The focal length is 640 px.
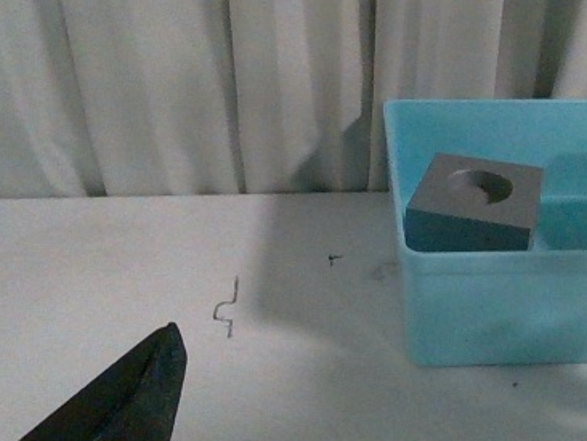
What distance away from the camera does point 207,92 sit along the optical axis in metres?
0.578

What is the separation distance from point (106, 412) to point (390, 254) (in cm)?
47.7

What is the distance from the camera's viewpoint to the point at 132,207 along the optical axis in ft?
2.086

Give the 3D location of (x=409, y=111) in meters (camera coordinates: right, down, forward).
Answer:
(0.105, -0.098, 0.566)

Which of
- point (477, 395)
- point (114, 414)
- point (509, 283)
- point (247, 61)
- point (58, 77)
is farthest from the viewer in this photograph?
point (58, 77)

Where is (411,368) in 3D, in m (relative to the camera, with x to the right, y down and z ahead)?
(0.081, 0.101, 0.437)

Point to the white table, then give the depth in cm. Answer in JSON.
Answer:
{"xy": [103, 334], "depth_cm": 49.1}

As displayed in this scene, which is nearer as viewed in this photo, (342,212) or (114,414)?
(114,414)

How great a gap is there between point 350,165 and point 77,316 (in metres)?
0.274

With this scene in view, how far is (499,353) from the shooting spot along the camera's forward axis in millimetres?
421

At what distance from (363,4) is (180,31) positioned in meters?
0.154

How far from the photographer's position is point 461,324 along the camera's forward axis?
0.406 metres

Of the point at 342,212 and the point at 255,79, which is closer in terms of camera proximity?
the point at 255,79

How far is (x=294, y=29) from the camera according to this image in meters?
0.530

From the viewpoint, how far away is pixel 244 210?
61.8 cm

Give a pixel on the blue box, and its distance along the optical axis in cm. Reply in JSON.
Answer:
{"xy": [566, 303], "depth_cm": 38.8}

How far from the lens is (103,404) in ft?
0.273

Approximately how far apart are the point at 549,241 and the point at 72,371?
394mm

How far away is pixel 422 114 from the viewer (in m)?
0.567
